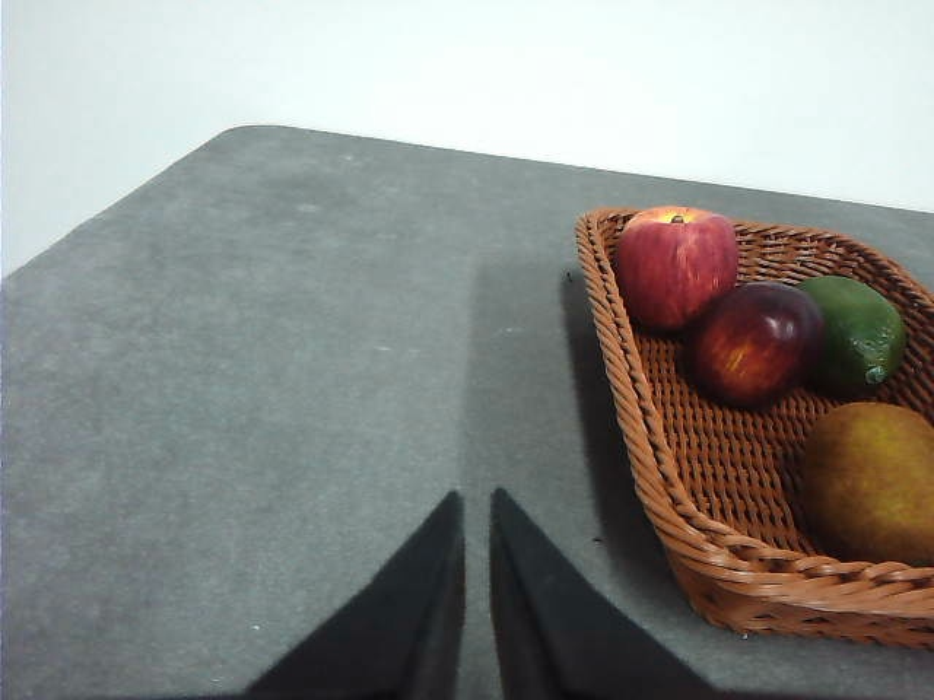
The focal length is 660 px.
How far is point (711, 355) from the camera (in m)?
0.331
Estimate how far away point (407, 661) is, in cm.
7.3
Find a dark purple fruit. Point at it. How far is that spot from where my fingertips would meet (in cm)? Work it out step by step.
Where the fingertips would meet: at (483, 509), depth ~ 12.3 cm
Dark purple fruit: at (756, 341), depth ~ 31.7 cm
Ahead = object depth - fingertip depth = 31.7 - 12.3 = 19.4 cm
Right of the fingertips ~ 13.2 cm
Down from the fingertips ~ -3.4 cm
Total distance = sqrt(ahead**2 + right**2 + down**2) = sqrt(19.4**2 + 13.2**2 + (-3.4)**2) = 23.7 cm
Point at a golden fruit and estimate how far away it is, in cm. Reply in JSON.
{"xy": [871, 481], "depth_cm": 24.6}
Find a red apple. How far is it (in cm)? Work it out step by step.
Position in the image: (676, 266)
Edge pixels: (677, 207), (677, 330)
Apparent size = 330 - 207 = 123 px
Actual size ~ 7.1 cm
Depth = focal length * actual size / apparent size = 660 * 7.1 / 123 = 38.1 cm
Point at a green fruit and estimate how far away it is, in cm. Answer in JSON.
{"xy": [858, 330], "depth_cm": 33.7}
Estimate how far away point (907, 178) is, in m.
0.708
